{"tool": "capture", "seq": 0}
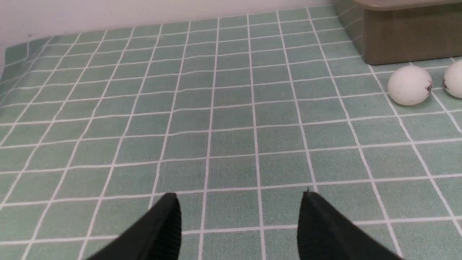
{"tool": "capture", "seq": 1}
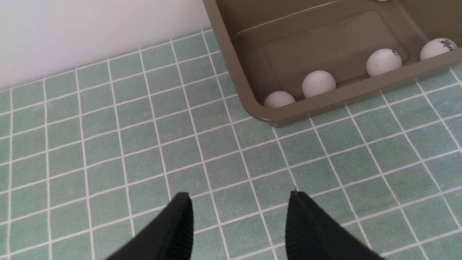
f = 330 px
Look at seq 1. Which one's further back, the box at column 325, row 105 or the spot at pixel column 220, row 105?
The spot at pixel column 220, row 105.
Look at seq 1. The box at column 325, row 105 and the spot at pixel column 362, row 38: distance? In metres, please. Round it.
About 0.19 m.
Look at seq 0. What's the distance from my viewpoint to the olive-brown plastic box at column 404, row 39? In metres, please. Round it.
About 0.36 m.
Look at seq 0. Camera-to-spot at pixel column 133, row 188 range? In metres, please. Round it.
About 0.30 m.
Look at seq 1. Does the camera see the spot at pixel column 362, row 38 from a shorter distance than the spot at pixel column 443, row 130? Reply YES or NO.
NO.
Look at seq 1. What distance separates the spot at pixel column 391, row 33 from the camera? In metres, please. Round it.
About 0.45 m.
